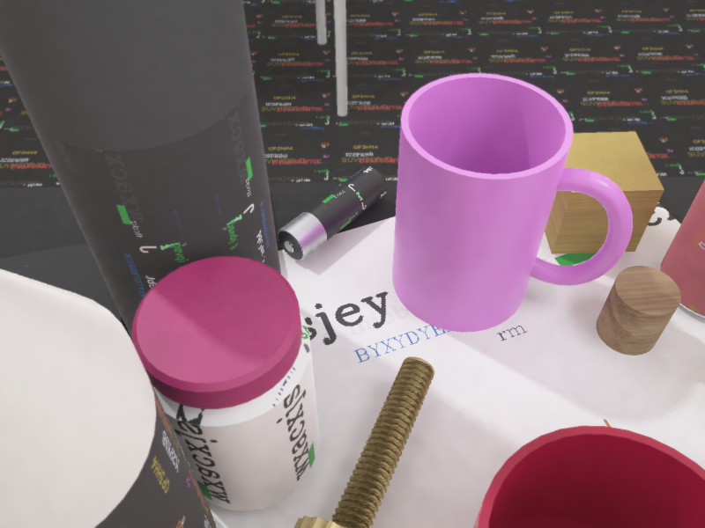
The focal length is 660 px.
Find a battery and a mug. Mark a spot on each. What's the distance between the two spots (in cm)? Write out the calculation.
Battery: at (331, 213), depth ≈ 36.9 cm
Mug: at (486, 217), depth ≈ 27.6 cm
Difference in the image plane ≈ 6.8 cm
Depth difference = 36.9 - 27.6 = 9.3 cm
Total distance = √(difference in the image plane² + depth difference²) = √(6.8² + 9.3²) = 11.5 cm
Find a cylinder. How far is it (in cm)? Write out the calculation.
Location: (637, 310)
Opposite edges: (617, 351), (658, 270)
Size in pixels = √((658 - 617)² + (351 - 270)²) = 91 px
Actual size ≈ 4.4 cm
Distance from the camera = focal length × actual size / size in pixels = 660 × 4.4 / 91 = 31.9 cm
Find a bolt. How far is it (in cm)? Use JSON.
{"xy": [381, 450], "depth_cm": 27.2}
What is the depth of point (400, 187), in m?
0.303
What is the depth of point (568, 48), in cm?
208.6
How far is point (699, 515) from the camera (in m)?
0.217
